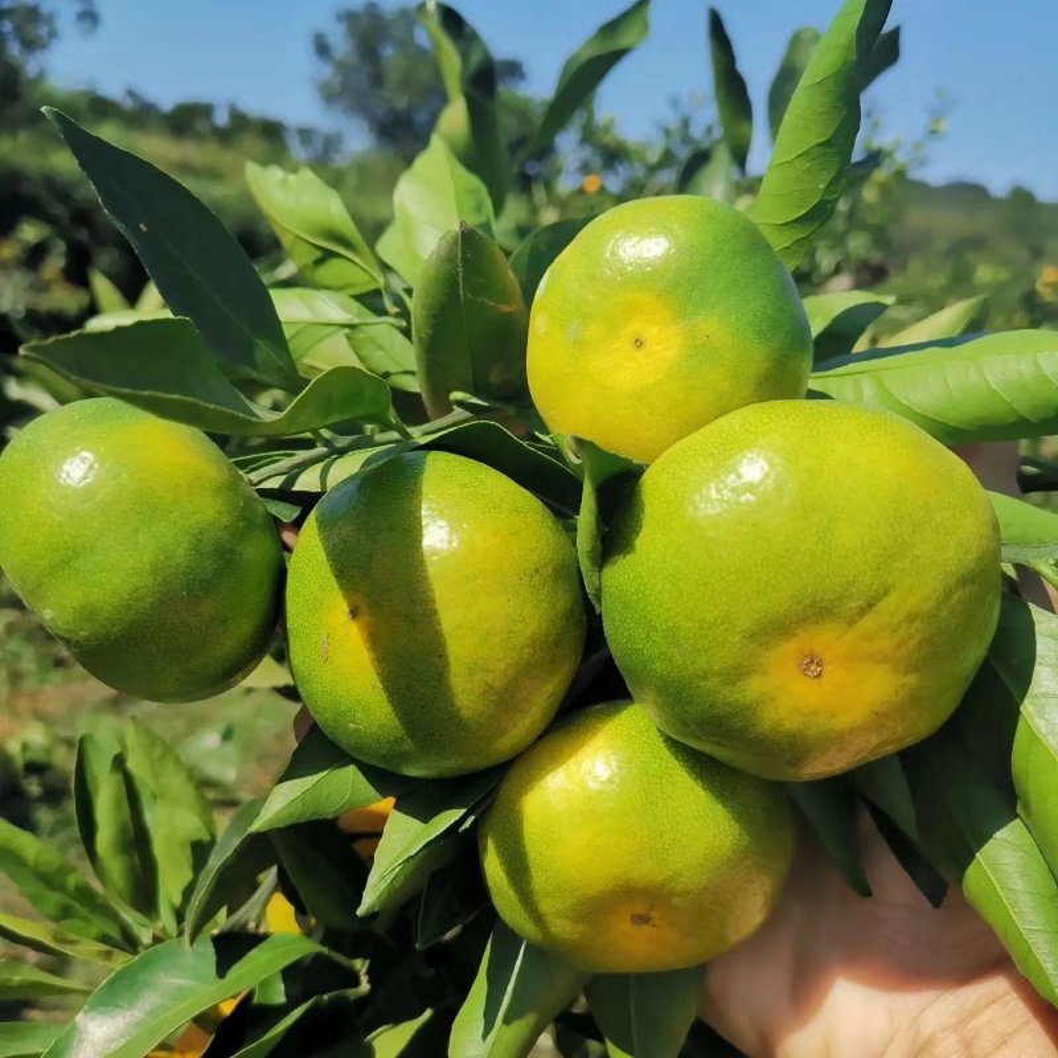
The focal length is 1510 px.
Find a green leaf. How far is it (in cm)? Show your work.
Position in the image: (200, 381)
Edges: (23, 347), (388, 418)
Span in the image = sqrt((388 - 23)^2 + (418 - 347)^2) = 372 px
Physical span ≈ 6.6 cm
Distance from the camera = focal length * physical span / span in the image = 1510 * 6.6 / 372 = 26.8 cm
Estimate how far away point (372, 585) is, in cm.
30.1
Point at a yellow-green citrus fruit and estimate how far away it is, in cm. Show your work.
Position in the image: (804, 587)
Edges: (610, 643), (995, 532)
Span in the image = sqrt((995 - 610)^2 + (643 - 532)^2) = 401 px
Physical span ≈ 7.6 cm
Distance from the camera = focal length * physical span / span in the image = 1510 * 7.6 / 401 = 28.6 cm
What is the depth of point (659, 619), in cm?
29.1
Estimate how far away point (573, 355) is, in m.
0.321
